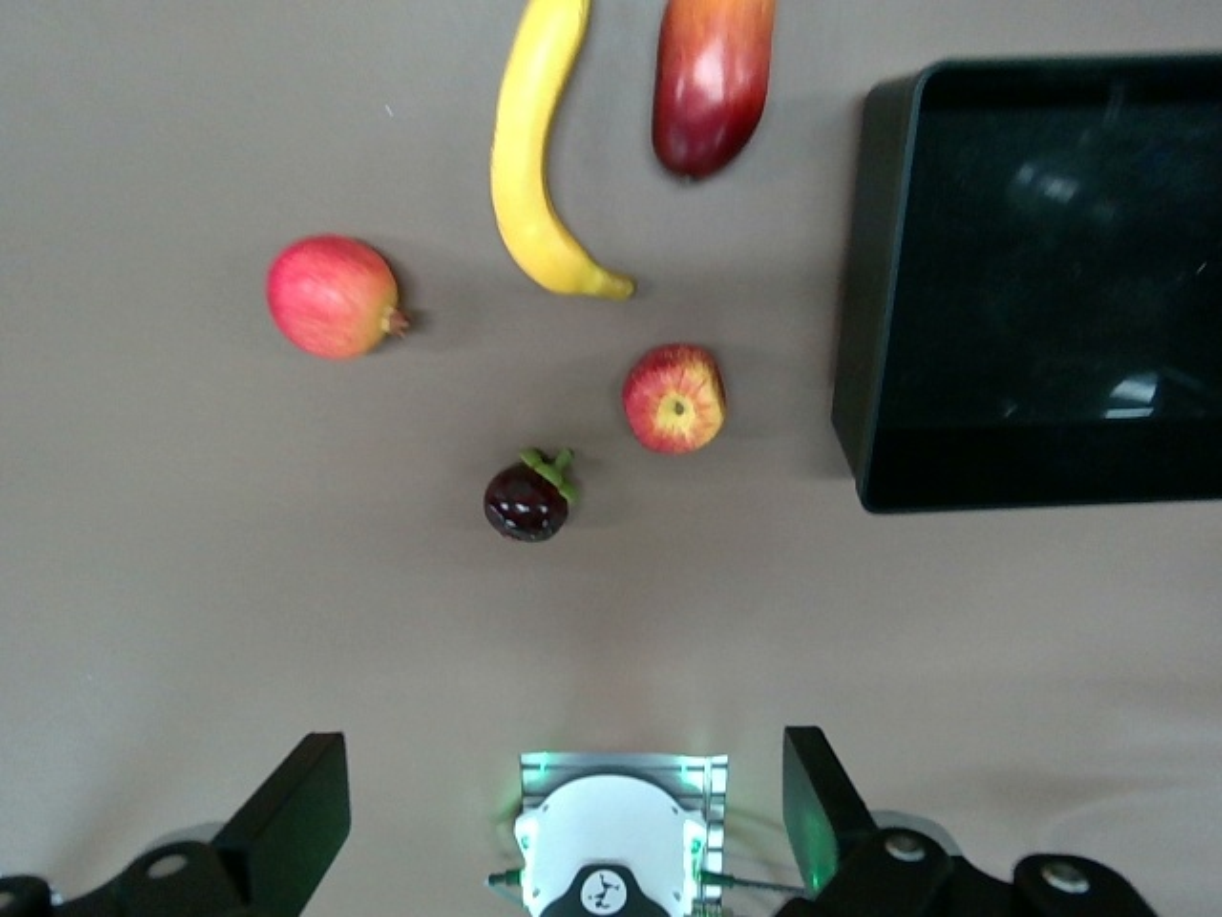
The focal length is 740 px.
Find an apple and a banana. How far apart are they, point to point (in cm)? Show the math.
Apple: pixel (673, 386), depth ≈ 47.1 cm
Banana: pixel (541, 243), depth ≈ 45.9 cm
Difference across the image ≈ 12.1 cm
Depth difference = 47.1 − 45.9 = 1.2 cm
Straight-line distance = √(difference across the image² + depth difference²) = √(12.1² + 1.2²) = 12.2 cm
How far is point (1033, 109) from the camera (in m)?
0.449
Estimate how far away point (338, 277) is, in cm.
44.7
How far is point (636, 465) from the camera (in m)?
0.561
